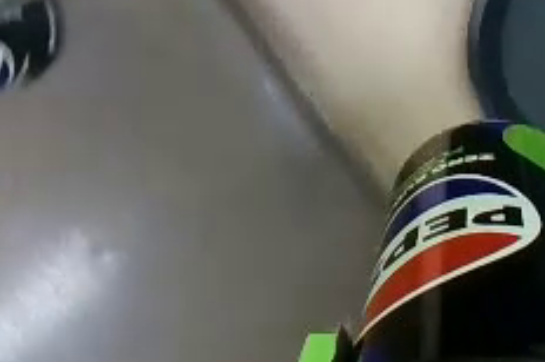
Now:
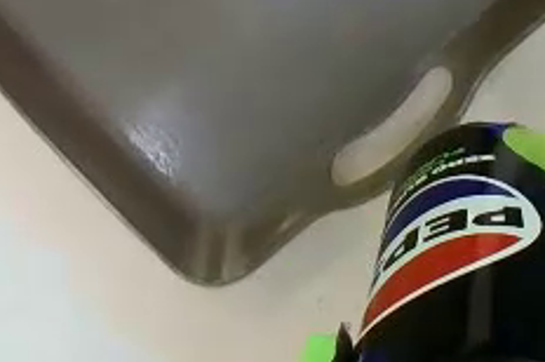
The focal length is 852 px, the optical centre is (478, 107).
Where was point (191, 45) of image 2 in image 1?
out of view
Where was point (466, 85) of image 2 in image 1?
out of view
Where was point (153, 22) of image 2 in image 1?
out of view
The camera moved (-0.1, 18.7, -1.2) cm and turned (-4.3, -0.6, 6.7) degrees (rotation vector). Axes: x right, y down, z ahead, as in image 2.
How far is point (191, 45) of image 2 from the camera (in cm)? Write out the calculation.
In image 1: out of view, so can't triangulate
Depth ≈ 42.8 cm
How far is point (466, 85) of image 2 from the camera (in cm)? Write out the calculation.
In image 1: out of view, so can't triangulate
Depth ≈ 41.2 cm
